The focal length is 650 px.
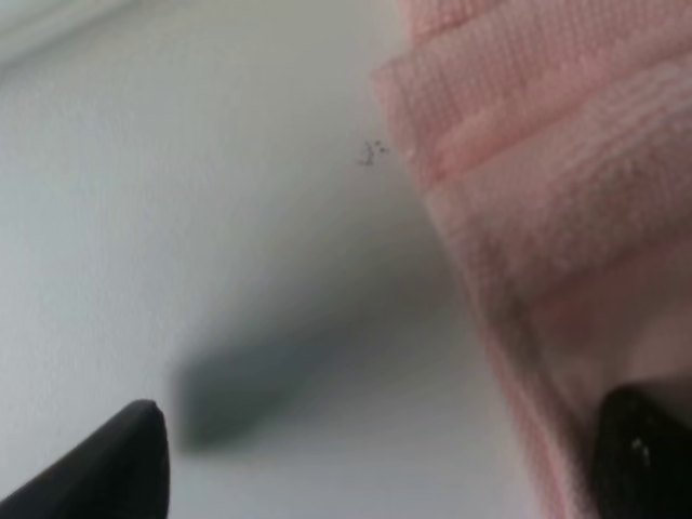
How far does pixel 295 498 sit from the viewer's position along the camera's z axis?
0.425 ft

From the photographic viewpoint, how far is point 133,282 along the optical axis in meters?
0.115

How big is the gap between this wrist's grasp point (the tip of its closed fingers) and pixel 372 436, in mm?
3

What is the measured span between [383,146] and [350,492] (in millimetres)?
67

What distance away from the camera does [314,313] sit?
0.117m

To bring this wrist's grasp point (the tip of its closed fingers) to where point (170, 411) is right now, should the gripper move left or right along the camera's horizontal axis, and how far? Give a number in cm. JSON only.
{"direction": "left", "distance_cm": 3.8}

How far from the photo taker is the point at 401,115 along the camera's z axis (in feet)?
0.351

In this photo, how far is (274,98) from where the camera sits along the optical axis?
106mm

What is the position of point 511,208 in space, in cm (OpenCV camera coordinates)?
(2.7, -0.9, 11.0)

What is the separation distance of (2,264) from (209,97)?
4.7 centimetres

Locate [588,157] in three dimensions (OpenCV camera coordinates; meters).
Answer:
(0.038, -0.017, 0.107)

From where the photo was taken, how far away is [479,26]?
10.5 cm

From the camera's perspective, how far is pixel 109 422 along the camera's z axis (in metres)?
0.110

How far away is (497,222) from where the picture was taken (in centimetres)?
11.1

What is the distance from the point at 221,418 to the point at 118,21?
72 mm

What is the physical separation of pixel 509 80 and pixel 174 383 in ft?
0.263

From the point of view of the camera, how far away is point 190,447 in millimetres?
128

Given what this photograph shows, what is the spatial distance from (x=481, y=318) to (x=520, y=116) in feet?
0.116

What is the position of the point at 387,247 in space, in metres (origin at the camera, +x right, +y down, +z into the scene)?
(0.006, -0.003, 0.113)

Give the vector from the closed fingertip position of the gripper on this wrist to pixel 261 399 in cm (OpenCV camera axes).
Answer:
(-2.1, -0.4, 0.1)
